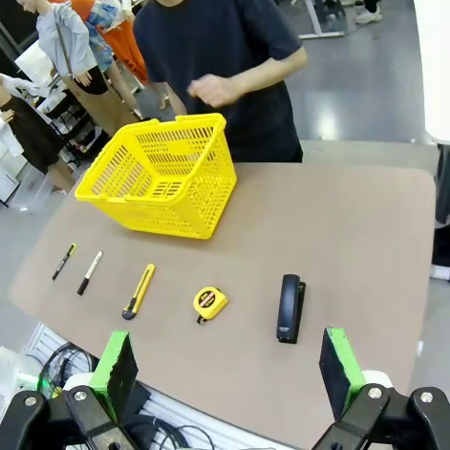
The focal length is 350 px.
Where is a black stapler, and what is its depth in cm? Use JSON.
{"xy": [291, 309], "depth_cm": 57.1}
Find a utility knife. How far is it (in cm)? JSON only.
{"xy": [139, 290], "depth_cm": 78.1}
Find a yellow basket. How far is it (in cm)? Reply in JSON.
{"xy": [162, 174], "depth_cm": 99.5}
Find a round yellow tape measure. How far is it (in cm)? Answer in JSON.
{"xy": [208, 302], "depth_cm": 67.6}
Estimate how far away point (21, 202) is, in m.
3.261
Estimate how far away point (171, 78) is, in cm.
91.4
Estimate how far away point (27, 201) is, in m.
3.213
